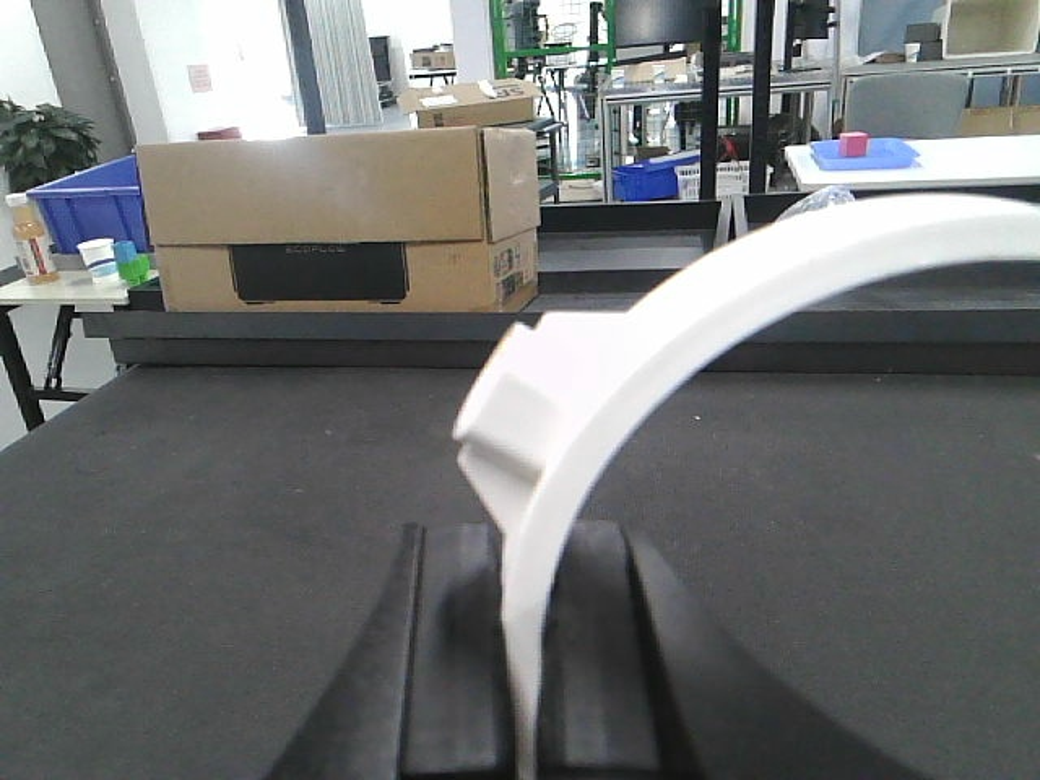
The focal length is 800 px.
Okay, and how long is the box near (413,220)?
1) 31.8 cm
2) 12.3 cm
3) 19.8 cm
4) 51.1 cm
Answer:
4)
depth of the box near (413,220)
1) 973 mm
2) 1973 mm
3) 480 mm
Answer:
1)
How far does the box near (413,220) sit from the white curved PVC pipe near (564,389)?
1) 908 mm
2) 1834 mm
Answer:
1)
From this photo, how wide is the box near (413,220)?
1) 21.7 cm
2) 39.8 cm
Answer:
1)
